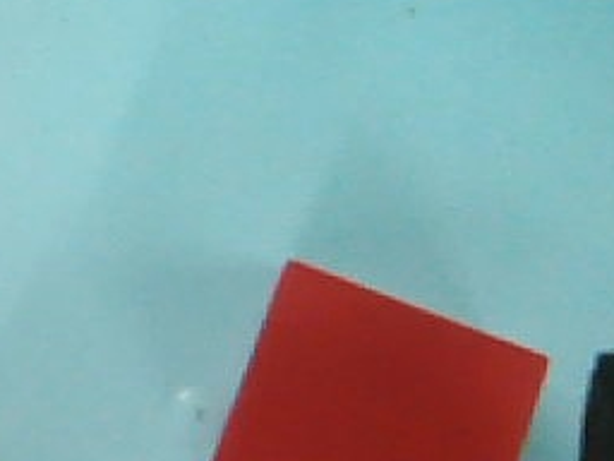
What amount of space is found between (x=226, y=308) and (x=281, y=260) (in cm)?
1.2

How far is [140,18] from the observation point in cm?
19.6

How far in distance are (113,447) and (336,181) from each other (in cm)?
5.6

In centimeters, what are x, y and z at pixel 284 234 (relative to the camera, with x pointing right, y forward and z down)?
(-0.4, 19.5, 0.1)

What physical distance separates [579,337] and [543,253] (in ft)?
0.047

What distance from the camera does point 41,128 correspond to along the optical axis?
0.193 meters

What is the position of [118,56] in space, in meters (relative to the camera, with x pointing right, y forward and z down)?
(-0.032, 0.195, -0.029)

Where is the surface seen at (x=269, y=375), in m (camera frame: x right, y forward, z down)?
(-0.005, 0.151, 0.018)

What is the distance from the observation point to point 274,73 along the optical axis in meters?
0.197

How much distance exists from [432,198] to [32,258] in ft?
0.218

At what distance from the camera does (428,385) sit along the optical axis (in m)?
0.154

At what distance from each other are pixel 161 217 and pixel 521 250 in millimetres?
59

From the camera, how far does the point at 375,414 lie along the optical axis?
0.153 metres

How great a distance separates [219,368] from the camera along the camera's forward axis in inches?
7.58

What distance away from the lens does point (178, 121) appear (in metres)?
0.195

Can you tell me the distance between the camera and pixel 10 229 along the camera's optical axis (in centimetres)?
19.2

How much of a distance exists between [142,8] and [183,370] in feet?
0.199

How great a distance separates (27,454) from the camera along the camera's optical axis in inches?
7.45
